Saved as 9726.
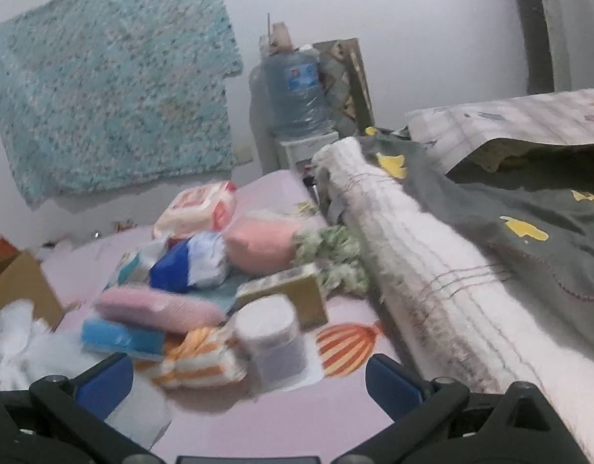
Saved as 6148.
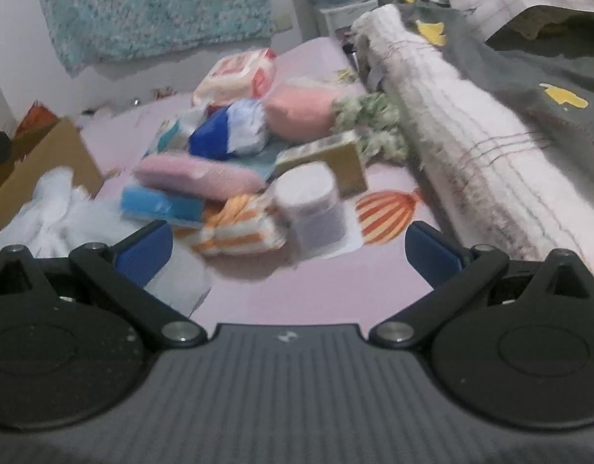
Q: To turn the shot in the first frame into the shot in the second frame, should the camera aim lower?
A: yes
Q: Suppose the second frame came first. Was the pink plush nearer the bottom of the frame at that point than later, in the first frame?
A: no
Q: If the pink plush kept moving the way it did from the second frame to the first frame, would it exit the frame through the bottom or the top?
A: the bottom
